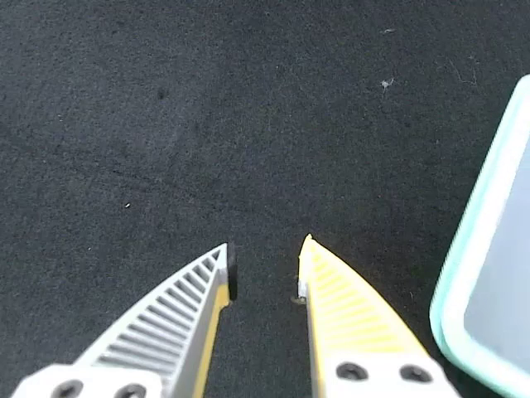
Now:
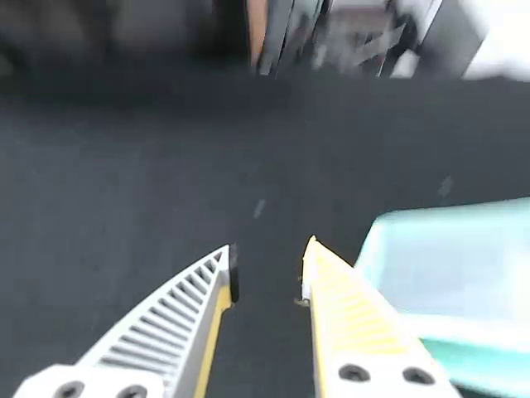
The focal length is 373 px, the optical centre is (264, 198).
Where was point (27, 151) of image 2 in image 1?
out of view
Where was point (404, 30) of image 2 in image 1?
out of view
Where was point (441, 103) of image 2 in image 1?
out of view
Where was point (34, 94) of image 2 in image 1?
out of view
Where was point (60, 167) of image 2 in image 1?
out of view
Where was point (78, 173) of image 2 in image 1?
out of view
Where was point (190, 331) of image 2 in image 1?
on the gripper
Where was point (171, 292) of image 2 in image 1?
on the gripper
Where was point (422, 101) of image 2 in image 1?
out of view
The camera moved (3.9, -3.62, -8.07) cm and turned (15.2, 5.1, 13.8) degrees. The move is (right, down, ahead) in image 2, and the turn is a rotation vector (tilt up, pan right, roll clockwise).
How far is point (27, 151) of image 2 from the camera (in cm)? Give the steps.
Match in image 1: out of view, so can't triangulate
Depth by eye: about 42.0 cm
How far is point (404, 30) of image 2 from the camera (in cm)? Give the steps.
Match in image 1: out of view, so can't triangulate
Depth by eye: about 165.0 cm
